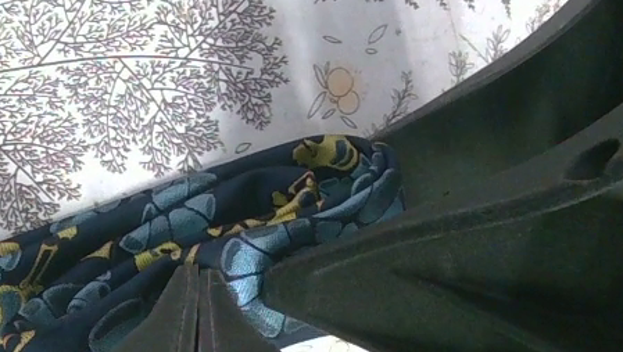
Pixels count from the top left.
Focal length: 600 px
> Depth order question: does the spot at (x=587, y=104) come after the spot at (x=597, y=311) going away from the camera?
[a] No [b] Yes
b
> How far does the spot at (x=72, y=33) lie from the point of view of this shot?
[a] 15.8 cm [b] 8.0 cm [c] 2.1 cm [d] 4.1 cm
a
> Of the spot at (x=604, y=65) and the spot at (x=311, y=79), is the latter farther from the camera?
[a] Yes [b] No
a
